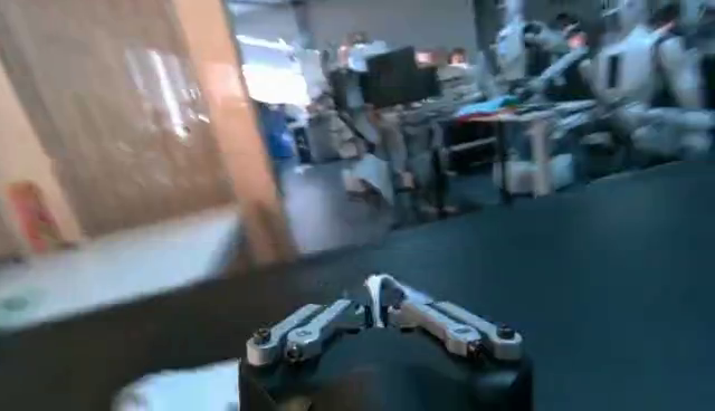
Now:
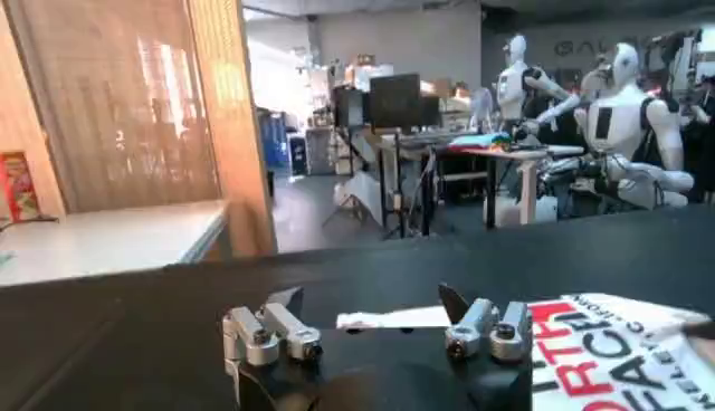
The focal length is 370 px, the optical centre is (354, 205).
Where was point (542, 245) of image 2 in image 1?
[571, 212]
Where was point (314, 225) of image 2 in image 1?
[326, 214]
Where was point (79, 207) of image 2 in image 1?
[95, 228]
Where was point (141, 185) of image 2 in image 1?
[151, 198]
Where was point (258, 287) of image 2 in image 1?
[281, 295]
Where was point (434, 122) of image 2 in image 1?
[434, 93]
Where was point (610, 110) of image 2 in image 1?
[618, 57]
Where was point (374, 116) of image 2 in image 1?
[374, 95]
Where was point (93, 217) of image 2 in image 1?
[109, 235]
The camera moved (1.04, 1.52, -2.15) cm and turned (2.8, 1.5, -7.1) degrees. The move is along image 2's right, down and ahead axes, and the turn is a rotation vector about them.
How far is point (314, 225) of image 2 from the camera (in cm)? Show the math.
Same point in image 1: (326, 214)
Lens distortion: small
Without the rotation = (326, 214) rotated by (-2.8, -1.5, 7.1) degrees = (314, 228)
Parallax in y = 228 − 225 = 3 px, too small to triangulate
Estimated depth ≈ 385.2 cm
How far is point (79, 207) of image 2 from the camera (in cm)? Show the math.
Same point in image 1: (95, 228)
Lens distortion: small
Without the rotation = (95, 228) rotated by (-2.8, -1.5, 7.1) degrees = (78, 213)
Parallax in y = 213 − 207 = 6 px, too small to triangulate
Estimated depth ≈ 128.9 cm
